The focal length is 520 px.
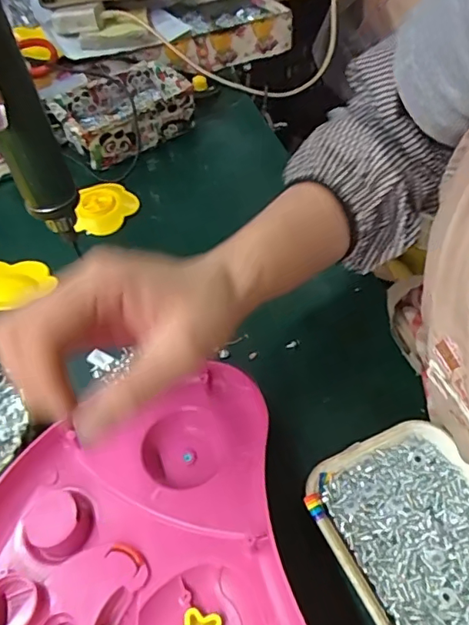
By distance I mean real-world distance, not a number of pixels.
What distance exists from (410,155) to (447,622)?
0.278 metres

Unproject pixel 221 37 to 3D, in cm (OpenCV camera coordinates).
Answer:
(-1.7, -36.7, 69.3)

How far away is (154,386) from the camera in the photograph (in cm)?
23.8

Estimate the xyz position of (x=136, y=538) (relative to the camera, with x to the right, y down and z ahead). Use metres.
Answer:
(-0.058, 0.133, 0.301)

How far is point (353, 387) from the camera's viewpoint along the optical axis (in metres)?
0.408

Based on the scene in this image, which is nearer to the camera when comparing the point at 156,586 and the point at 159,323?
the point at 159,323

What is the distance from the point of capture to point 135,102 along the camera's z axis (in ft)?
2.158

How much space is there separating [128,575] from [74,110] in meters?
0.529

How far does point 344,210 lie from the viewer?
13.64 inches

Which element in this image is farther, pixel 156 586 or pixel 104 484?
pixel 104 484

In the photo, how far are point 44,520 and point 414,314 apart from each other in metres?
0.312

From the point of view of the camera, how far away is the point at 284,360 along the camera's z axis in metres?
0.422

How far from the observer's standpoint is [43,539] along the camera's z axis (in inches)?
11.38

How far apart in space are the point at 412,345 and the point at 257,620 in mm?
228

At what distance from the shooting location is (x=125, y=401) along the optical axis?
23.4cm

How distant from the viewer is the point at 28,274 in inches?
19.02

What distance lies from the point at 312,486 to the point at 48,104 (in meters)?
0.508

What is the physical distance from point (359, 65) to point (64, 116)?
0.355 m

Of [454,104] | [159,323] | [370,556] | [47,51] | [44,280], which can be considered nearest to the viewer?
[159,323]

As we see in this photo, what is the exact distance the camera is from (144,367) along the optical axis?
0.236 meters

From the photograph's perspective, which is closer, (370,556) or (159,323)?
(159,323)

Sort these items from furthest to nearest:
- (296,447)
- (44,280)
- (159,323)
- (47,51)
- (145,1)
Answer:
(145,1) > (47,51) > (44,280) > (296,447) > (159,323)

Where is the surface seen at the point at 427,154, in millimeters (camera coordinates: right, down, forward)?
(126, -104, 345)
